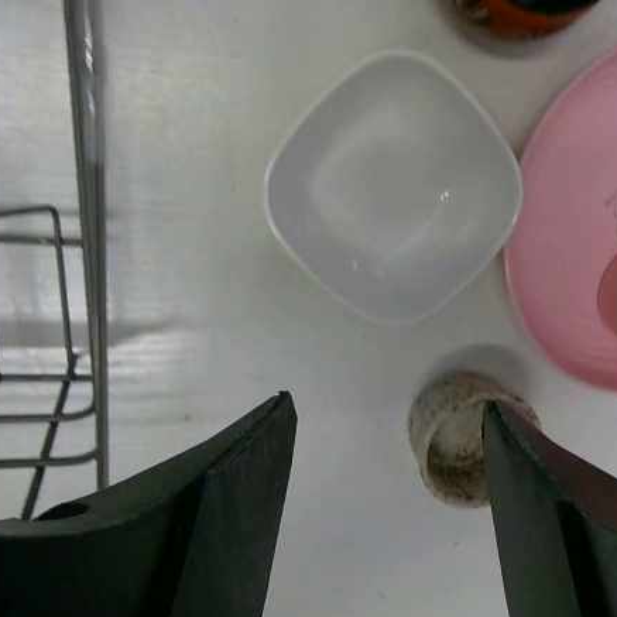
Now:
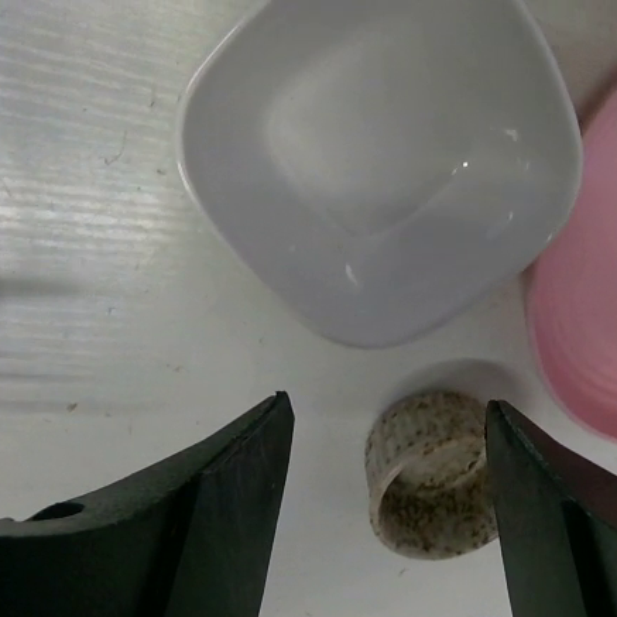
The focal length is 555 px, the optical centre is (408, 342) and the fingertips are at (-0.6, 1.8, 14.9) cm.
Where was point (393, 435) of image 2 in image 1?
[427, 406]
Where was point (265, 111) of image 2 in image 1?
[309, 182]
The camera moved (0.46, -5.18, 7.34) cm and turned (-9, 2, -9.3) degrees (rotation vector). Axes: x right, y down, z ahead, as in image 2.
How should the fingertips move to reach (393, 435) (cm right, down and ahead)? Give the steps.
Match in image 1: (427, 406)
Lens distortion: small
Corrected for the turn = (427, 406) rotated by (9, -2, 9.3) degrees = (404, 320)
Parallax in y = 320 − 435 = -115 px
Pixels from centre = 320 − 342 = -22 px
Depth = (focal length × move down − pixels from centre × move ahead) ÷ parallax = (555 × (-5.18) − (-22) × 7.34) ÷ (-115) = (-2874.9 − (-161.48)) ÷ (-115) = -2713.42 ÷ (-115) = 23.6 cm
Right of the camera = (x − centre x) × depth ÷ focal length = (393 − 408) × 23.6 ÷ 555 = -0.6 cm
Down from the camera = (y − centre y) × depth ÷ focal length = (435 − 342) × 23.6 ÷ 555 = 4.0 cm
Offset = (right, down, depth) − fingertips = (-0.6, 4.0, 23.6) − (-0.6, 1.8, 14.9) = (0.0, 2.2, 8.7) cm
Would the fingertips close on that exact spot? no
